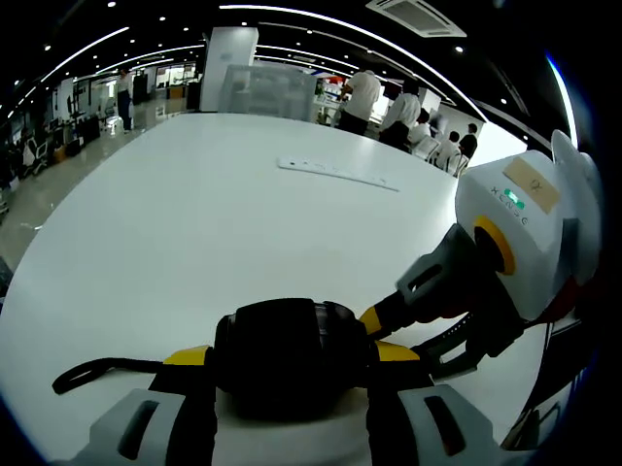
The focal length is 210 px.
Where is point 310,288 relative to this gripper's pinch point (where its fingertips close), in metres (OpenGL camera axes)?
(0.006, 0.018, -0.074)

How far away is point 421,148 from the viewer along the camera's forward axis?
2233 millimetres

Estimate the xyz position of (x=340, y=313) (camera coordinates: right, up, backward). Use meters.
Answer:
(0.018, -0.030, -0.088)

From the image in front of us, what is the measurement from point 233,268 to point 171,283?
2.46 inches

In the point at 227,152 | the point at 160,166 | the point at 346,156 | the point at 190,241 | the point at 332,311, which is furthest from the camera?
the point at 346,156

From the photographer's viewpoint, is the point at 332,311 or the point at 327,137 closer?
the point at 332,311

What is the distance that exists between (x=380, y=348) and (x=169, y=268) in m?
0.188

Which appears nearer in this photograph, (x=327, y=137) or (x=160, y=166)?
(x=160, y=166)

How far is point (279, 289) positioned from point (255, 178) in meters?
0.206

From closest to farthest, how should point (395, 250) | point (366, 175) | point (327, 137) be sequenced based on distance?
point (395, 250), point (366, 175), point (327, 137)

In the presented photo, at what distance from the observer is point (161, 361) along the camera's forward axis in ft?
0.365

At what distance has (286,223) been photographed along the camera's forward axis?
0.815 ft

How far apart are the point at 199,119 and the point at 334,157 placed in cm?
51.5

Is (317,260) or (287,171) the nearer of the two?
(317,260)

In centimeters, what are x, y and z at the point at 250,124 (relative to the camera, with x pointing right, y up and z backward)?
(-15.9, 38.6, -56.4)

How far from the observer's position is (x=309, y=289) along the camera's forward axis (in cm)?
18.9

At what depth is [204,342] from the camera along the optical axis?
134mm

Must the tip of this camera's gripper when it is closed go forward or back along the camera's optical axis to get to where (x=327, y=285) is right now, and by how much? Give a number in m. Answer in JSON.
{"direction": "forward", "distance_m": 0.081}

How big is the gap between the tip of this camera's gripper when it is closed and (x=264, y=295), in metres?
0.071

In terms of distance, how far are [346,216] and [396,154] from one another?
0.614 metres

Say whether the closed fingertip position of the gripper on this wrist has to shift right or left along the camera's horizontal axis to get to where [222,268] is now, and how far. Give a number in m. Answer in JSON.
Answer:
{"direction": "left", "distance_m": 0.077}

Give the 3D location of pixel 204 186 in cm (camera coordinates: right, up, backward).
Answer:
(-14.1, 8.7, -27.3)

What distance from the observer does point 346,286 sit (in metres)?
0.200

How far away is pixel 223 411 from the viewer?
100 millimetres

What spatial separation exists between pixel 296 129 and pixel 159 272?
2.013ft

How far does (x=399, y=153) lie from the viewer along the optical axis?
2.425 feet

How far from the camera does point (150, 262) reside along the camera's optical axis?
0.168m
